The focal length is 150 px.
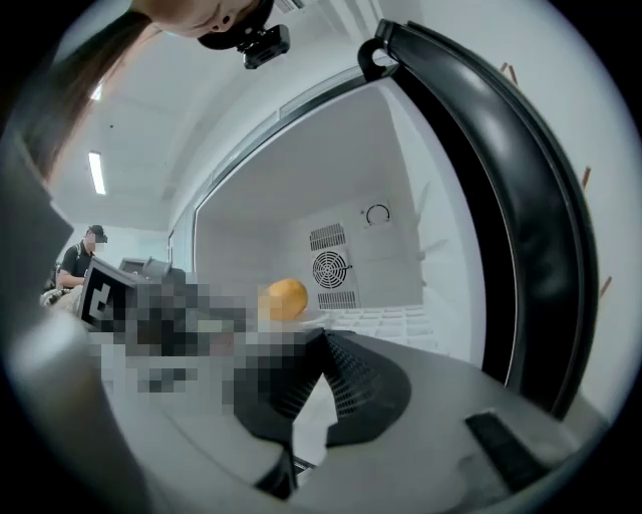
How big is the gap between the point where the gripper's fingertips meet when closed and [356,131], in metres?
0.190

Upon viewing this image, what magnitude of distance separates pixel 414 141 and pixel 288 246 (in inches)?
13.50

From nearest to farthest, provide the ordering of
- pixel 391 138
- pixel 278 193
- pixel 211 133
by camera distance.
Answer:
pixel 391 138 < pixel 278 193 < pixel 211 133

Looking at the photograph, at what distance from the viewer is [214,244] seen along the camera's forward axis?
10.58 inches

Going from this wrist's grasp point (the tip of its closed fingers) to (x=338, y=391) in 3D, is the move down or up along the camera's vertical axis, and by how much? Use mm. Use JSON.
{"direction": "down", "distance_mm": 36}

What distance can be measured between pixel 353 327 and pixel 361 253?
0.480ft

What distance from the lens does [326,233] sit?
328mm

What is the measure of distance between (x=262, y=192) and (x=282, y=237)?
0.573 feet

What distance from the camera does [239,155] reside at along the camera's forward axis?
6.68 inches

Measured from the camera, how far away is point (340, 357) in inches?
3.17

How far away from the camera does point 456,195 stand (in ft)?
0.202

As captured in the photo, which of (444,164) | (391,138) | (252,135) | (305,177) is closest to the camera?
(444,164)

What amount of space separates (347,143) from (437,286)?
0.176 metres

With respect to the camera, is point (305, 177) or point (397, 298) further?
point (397, 298)

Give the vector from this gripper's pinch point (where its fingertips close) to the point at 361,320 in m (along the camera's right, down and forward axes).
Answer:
(0.066, 0.044, 0.103)

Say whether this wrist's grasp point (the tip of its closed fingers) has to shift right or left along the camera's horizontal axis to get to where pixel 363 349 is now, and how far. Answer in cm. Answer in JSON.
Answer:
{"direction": "right", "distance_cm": 3.0}

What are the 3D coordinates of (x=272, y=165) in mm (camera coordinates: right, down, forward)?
(-63, -115, 172)

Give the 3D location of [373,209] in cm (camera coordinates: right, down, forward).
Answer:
(10.1, -8.8, 27.8)

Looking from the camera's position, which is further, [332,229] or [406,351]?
[332,229]

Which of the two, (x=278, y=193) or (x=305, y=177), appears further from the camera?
(x=278, y=193)

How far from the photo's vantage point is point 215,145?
1.494 meters

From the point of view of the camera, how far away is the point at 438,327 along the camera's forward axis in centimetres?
11.3

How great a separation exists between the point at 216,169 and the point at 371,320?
2.049 metres

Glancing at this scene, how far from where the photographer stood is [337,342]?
0.085m

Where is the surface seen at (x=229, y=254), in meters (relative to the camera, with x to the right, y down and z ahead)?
(-0.197, -0.001, 0.294)

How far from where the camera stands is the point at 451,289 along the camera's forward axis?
0.261ft

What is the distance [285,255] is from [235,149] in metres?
1.515
